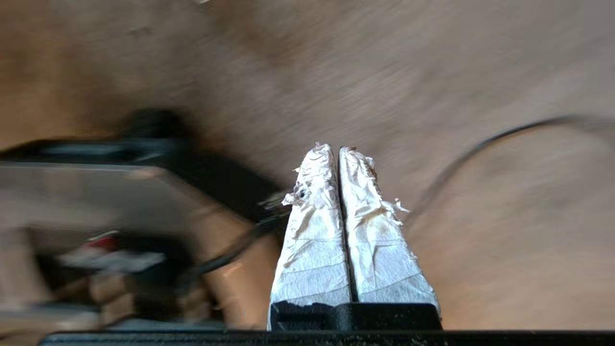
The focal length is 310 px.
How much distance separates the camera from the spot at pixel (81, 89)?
590 mm, roughly.

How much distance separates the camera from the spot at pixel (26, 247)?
438 mm, roughly.

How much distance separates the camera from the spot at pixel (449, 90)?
503 mm, roughly.

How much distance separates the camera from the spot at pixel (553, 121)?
506 mm, roughly.

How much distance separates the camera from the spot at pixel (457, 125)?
527 mm, roughly.

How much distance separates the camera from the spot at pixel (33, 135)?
656 mm, roughly.

